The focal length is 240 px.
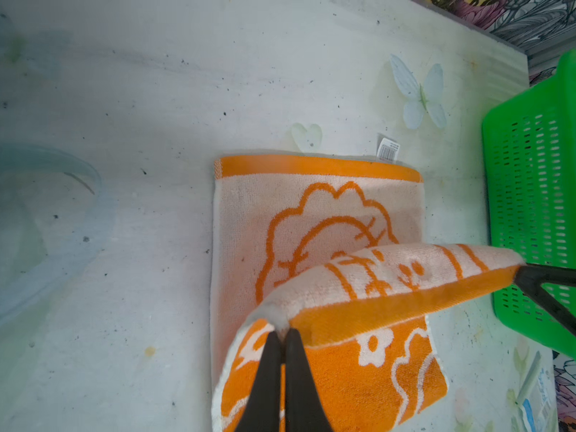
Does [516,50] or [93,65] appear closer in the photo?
[93,65]

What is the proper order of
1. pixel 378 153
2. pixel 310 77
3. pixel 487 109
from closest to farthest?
1. pixel 310 77
2. pixel 378 153
3. pixel 487 109

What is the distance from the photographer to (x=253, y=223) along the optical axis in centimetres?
19.6

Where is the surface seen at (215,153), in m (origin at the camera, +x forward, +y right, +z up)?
(0.183, -0.056, 0.045)

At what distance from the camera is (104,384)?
15.0 cm

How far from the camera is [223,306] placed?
18.4 centimetres

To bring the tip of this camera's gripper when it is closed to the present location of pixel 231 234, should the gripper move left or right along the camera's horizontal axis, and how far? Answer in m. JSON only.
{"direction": "left", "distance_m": 0.041}

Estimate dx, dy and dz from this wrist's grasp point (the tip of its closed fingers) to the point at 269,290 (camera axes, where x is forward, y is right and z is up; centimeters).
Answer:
(10.5, -1.3, -0.9)

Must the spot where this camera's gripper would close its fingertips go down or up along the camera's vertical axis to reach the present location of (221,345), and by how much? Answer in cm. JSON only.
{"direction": "down", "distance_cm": 4.2}

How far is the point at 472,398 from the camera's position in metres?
0.342

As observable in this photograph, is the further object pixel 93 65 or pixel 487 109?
pixel 487 109

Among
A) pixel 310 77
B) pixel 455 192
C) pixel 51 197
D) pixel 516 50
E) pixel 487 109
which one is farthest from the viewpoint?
pixel 516 50

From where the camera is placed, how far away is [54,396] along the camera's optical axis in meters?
0.139

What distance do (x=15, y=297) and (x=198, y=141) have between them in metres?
0.134

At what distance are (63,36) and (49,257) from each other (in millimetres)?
124

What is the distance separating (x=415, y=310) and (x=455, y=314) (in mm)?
229

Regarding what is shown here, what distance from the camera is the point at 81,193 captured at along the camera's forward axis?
0.145 m

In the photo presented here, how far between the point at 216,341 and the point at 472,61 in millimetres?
486

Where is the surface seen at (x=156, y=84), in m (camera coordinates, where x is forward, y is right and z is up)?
(0.165, -0.092, 0.086)

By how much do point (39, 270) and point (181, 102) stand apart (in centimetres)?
12.9

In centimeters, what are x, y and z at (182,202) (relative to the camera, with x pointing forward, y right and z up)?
(17.2, -7.5, 0.9)

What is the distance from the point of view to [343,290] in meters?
0.130

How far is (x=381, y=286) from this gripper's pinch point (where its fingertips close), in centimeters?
8.0

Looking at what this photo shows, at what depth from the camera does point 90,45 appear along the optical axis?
0.147 meters

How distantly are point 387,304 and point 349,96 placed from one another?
19.3 centimetres

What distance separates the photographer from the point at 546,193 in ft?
0.971

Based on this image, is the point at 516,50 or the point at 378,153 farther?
the point at 516,50
